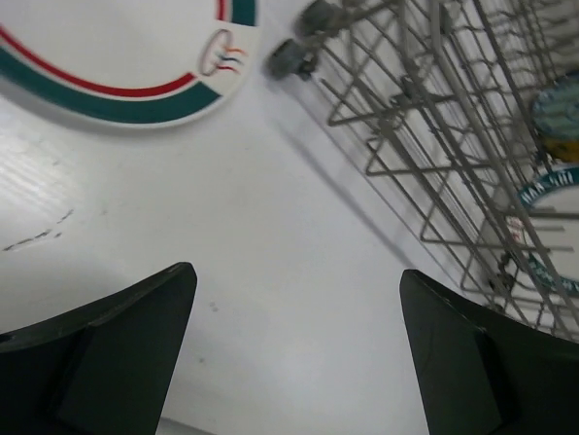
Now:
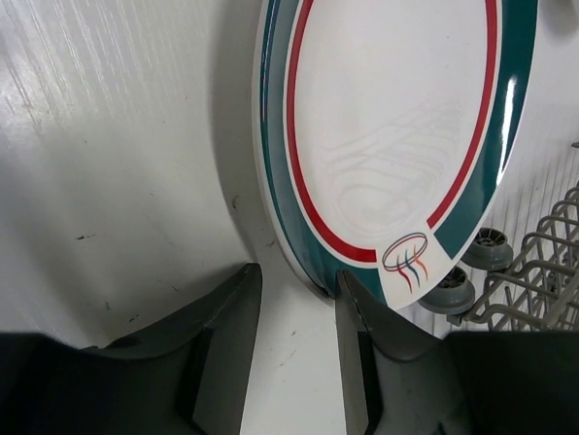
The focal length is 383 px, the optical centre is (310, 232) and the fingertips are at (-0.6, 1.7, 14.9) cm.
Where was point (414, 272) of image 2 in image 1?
[232, 60]
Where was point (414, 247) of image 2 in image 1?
[220, 44]
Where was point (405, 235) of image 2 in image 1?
[205, 43]
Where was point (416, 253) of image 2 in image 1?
[225, 46]
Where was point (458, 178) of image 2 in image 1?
out of view
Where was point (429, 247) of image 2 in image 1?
[234, 33]
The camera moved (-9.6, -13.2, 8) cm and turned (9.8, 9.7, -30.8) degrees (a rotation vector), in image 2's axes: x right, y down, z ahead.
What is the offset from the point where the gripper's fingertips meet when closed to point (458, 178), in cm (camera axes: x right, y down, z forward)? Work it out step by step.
Match in image 1: out of view, so can't triangulate
Depth ≈ 22.1 cm
Right of the camera = (x − centre x) × depth / focal length = (458 − 310) × 22.1 / 383 = 8.5 cm
Down from the camera = (y − centre y) × depth / focal length = (178 − 232) × 22.1 / 383 = -3.1 cm
From the fingertips = (right, down, depth) − fingertips = (8.5, -3.1, 22.1) − (-0.6, 1.7, 14.9) = (9.1, -4.8, 7.2) cm
Is that point where the fingertips would close? no
